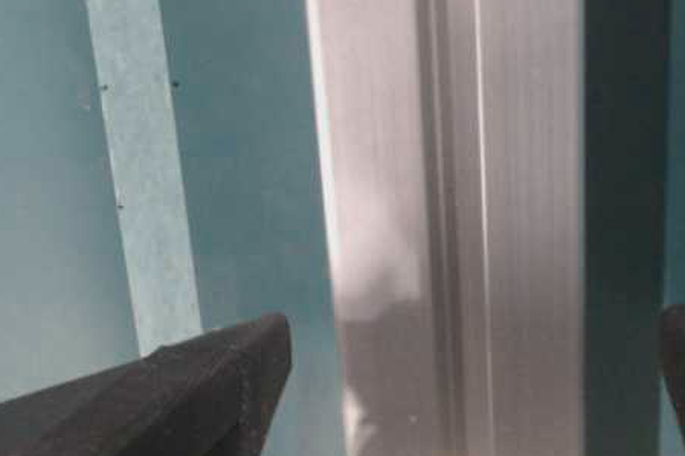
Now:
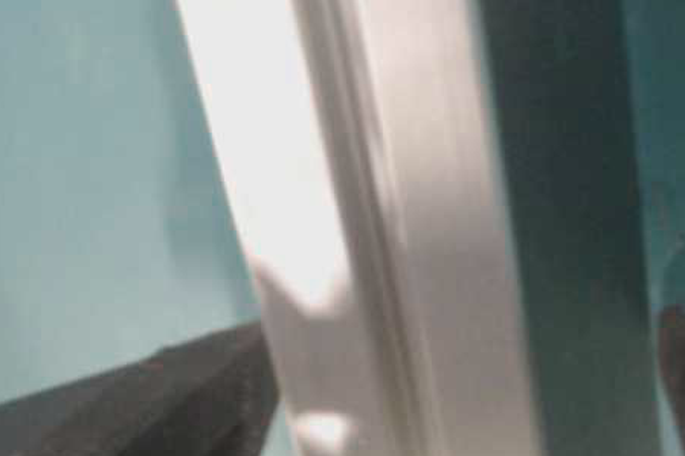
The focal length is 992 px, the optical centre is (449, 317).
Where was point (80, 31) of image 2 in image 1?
out of view
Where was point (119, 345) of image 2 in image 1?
out of view
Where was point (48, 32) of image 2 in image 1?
out of view
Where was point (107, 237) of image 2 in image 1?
out of view
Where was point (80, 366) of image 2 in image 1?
out of view
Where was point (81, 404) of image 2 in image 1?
on the gripper
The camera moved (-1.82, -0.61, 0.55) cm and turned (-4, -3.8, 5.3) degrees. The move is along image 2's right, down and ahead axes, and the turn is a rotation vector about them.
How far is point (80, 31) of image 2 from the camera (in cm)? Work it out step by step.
In image 1: out of view, so can't triangulate
Estimated depth ≈ 15.3 cm
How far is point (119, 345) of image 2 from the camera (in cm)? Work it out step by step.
In image 1: out of view, so can't triangulate
Estimated depth ≈ 17.4 cm
